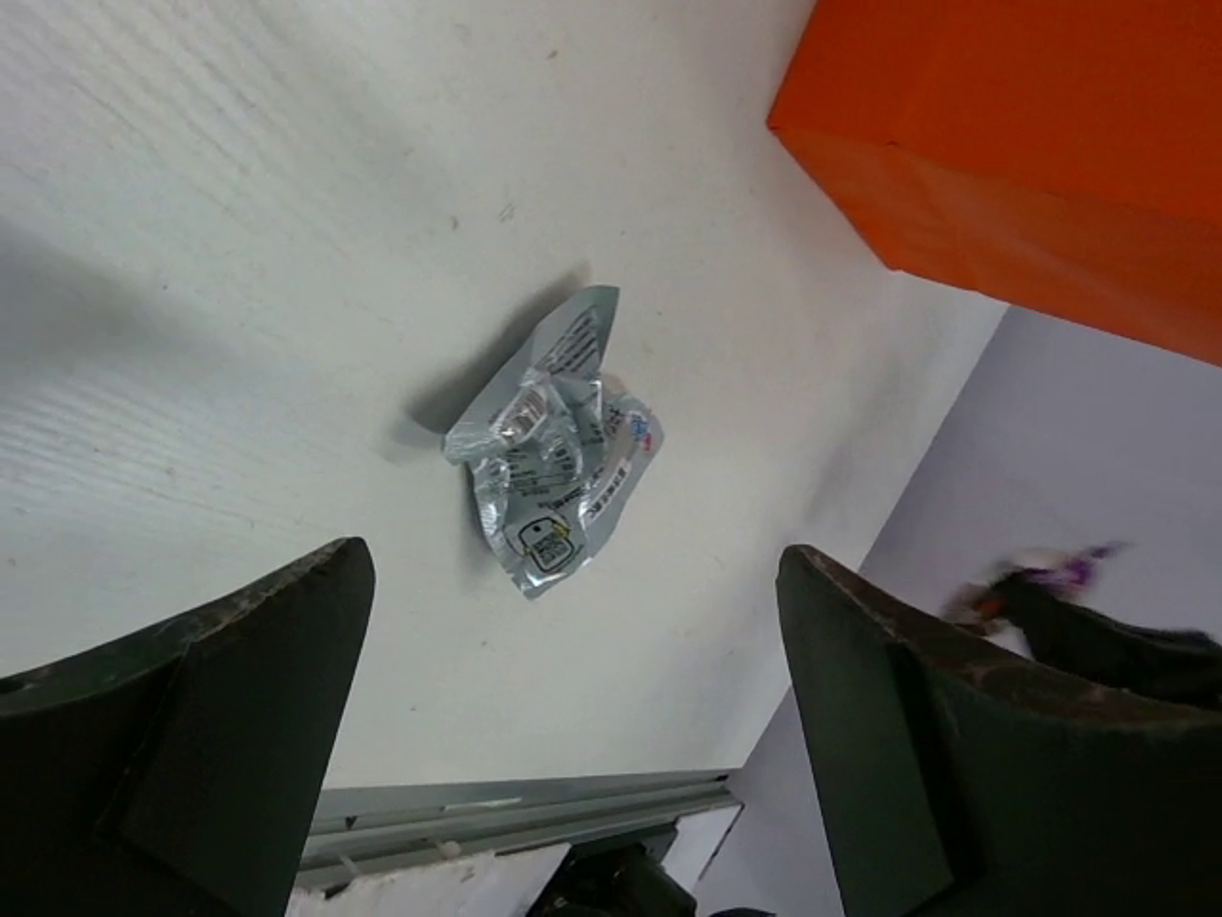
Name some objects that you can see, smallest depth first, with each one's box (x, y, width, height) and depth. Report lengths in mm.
- orange box: [769, 0, 453, 365], 253 mm
- crumpled silver wrapper: [443, 287, 220, 311], 259 mm

